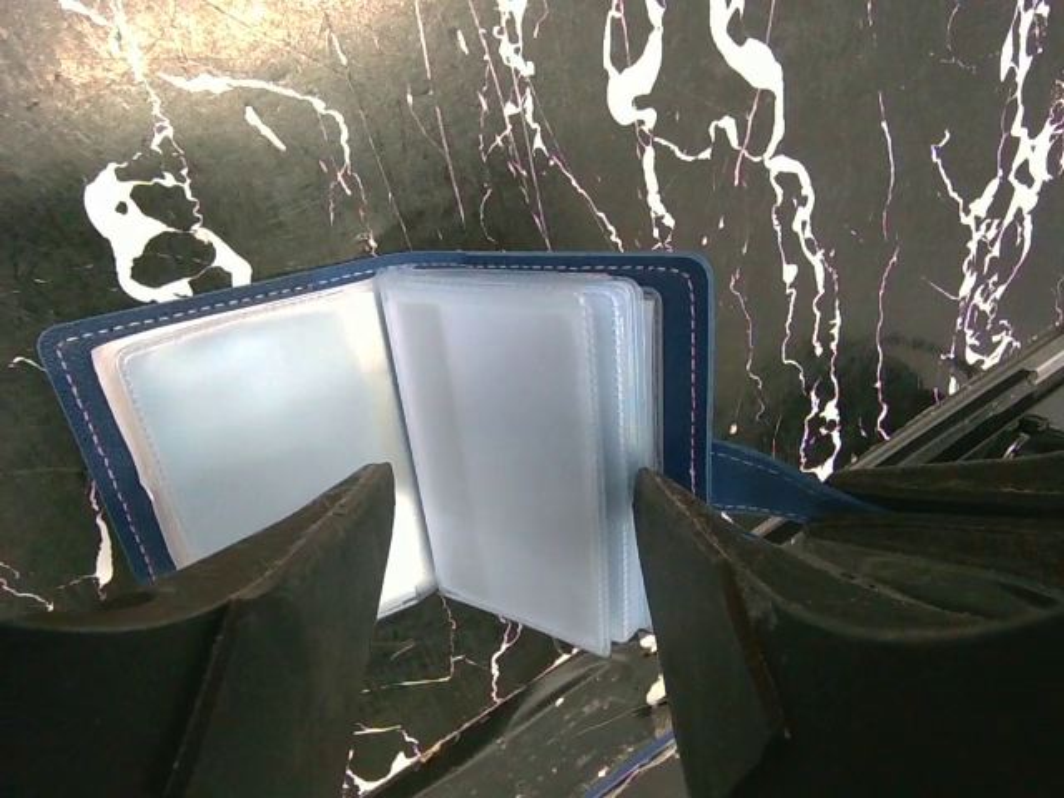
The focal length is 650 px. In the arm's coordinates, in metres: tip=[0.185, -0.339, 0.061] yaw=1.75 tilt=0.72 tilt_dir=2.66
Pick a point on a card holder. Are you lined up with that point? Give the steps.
Card holder: at (383, 433)
Where the gripper would land, going straight down: (488, 464)
Offset right in the image ~ -0.019 m
Offset up in the image ~ 0.003 m
Image right, in the arm's axes = (cos(yaw), sin(yaw)) = (cos(1.75), sin(1.75)) = (-0.178, 0.984)
Image up, in the arm's axes = (-sin(yaw), cos(yaw)) = (-0.984, -0.178)
Move = offset right * image right + offset up * image up = -0.019 * (-0.178, 0.984) + 0.003 * (-0.984, -0.178) = (0.000, -0.019) m
Goal = tip + move = (0.185, -0.339) + (0.000, -0.019) = (0.185, -0.358) m
Distance to move = sqrt(0.000**2 + (-0.019)**2) = 0.019 m
Lined up (within 0.02 m)? 0.019 < 0.02, so yes
